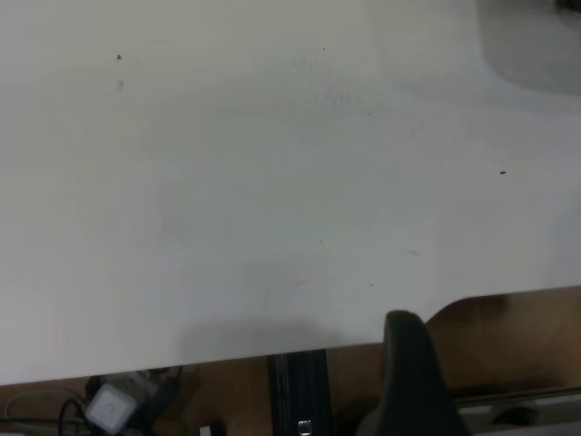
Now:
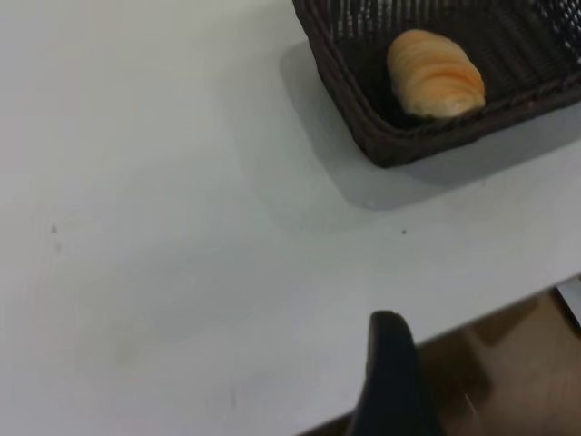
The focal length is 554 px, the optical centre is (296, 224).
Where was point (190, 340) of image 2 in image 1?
[238, 223]
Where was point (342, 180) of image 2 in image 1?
[453, 89]
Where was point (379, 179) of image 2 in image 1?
[496, 100]
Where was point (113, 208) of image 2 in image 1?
[187, 50]
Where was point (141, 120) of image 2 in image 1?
out of view
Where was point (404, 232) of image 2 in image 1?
[503, 171]
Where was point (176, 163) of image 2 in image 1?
[269, 14]
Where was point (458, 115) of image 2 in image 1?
out of view
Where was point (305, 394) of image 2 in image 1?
[341, 314]
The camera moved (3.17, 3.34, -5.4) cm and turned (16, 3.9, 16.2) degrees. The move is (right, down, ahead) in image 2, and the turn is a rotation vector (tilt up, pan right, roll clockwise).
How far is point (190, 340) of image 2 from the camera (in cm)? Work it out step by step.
Same point in image 1: (238, 223)
Lens distortion: small
Without the rotation = (238, 223) rotated by (-16, -3.9, -16.2) degrees = (221, 404)
Disparity in y = 404 − 340 = 64 px
Pixels from centre = 404 − 224 = 180 px
Depth = (focal length × move down − pixels from centre × move ahead) ÷ disparity = (554 × 3.34 − 180 × (-5.4)) ÷ 64 = (1850.36 − (-972)) ÷ 64 = 2822.36 ÷ 64 = 44.1 cm
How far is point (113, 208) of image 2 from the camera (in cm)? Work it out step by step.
Same point in image 1: (187, 50)
Lens distortion: small
Without the rotation = (187, 50) rotated by (-16, -3.9, -16.2) degrees = (130, 248)
Disparity in y = 248 − 208 = 40 px
Pixels from centre = 248 − 224 = 24 px
Depth = (focal length × move down − pixels from centre × move ahead) ÷ disparity = (554 × 3.34 − 24 × (-5.4)) ÷ 40 = (1850.36 − (-129.6)) ÷ 40 = 1979.96 ÷ 40 = 49.5 cm
